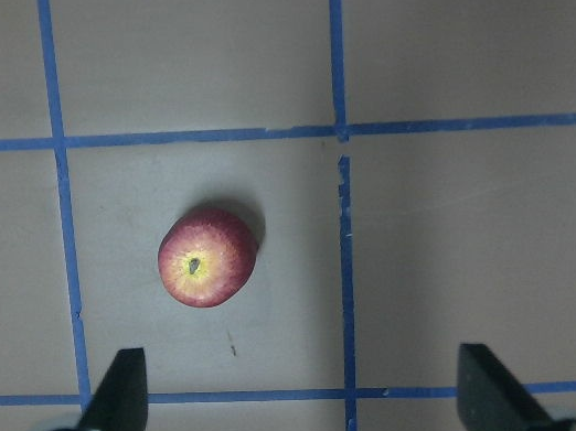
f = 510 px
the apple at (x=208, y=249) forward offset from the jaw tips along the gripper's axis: 226 millimeters
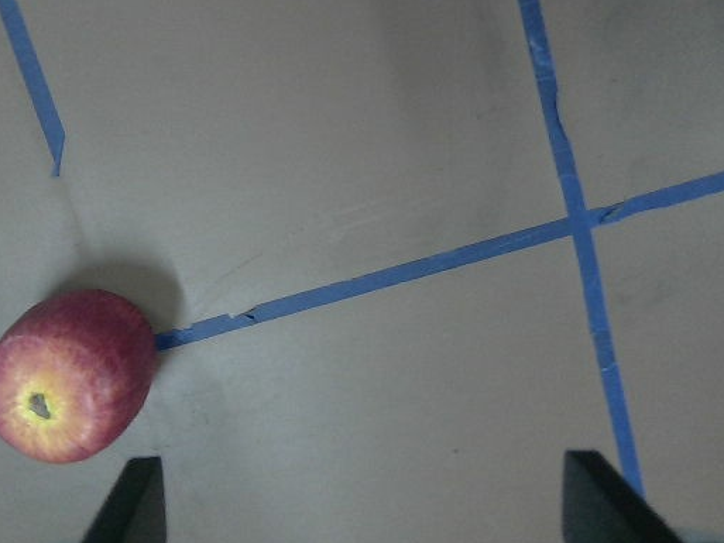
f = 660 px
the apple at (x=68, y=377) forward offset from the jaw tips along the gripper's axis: 125 millimeters
